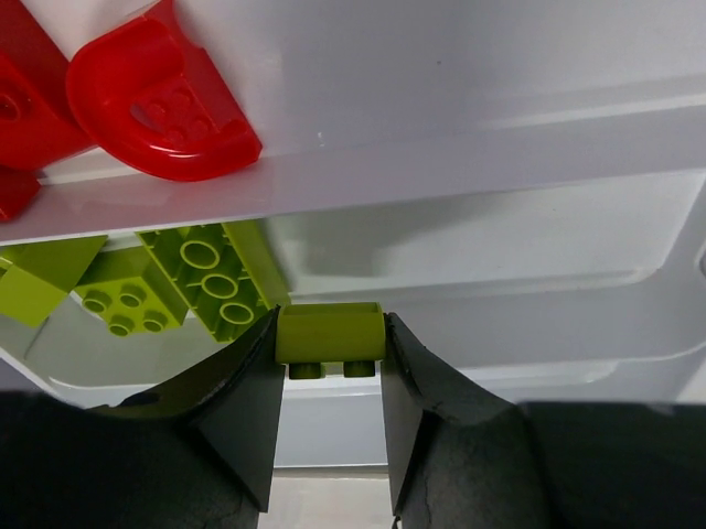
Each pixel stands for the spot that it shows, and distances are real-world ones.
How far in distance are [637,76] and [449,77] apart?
53mm

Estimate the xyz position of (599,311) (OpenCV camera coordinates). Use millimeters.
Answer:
(102, 18, 176)

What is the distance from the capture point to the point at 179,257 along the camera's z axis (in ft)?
0.50

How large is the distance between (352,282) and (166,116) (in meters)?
0.10

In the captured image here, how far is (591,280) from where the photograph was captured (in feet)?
0.58

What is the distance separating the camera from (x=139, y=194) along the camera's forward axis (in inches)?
5.54

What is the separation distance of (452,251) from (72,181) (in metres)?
0.14

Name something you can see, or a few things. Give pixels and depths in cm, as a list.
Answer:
- lime green lego (330,335): 12.6 cm

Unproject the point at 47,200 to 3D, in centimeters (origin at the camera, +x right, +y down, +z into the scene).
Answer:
(-10.5, -2.3, 14.8)

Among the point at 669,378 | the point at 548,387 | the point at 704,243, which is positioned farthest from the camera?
the point at 548,387

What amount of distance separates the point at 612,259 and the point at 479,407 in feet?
0.43

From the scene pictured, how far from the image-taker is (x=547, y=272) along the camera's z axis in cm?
17.6

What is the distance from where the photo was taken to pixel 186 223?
0.414ft

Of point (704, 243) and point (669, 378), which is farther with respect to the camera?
point (669, 378)

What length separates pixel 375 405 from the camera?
0.25 m

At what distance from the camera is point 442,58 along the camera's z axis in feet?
0.40

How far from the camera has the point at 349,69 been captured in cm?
12.3

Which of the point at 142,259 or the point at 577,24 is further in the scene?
the point at 142,259
